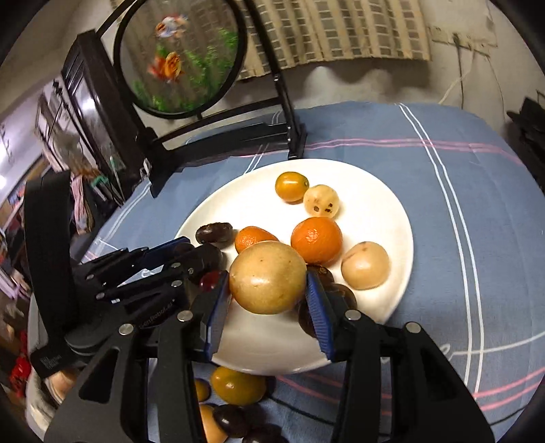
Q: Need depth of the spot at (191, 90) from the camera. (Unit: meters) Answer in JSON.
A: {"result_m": 0.315}
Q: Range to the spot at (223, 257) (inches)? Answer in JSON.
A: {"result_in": 9.2}
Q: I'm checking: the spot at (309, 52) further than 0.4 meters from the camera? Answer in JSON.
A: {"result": true}
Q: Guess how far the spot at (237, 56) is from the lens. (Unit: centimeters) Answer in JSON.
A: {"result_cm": 25.6}
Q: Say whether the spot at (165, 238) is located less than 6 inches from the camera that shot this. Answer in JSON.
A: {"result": false}
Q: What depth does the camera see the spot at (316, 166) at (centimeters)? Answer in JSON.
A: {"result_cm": 26.0}
